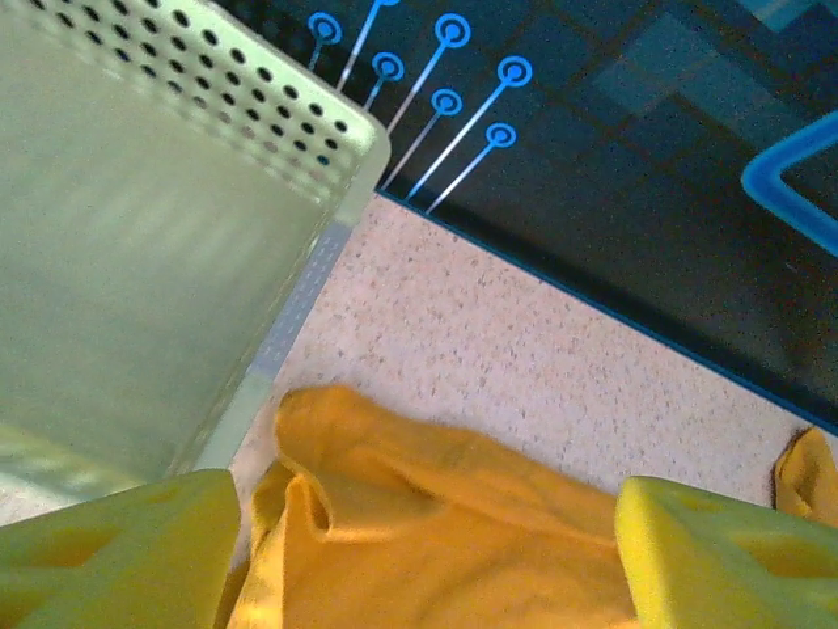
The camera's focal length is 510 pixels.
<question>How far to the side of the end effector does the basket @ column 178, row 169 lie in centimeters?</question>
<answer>14.1cm to the left</answer>
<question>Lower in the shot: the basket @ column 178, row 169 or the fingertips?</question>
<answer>the fingertips</answer>
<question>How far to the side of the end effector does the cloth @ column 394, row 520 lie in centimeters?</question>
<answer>1.5cm to the left</answer>
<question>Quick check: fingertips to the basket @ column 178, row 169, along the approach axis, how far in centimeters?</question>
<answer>22.2cm</answer>
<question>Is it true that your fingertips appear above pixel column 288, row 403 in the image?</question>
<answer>no</answer>
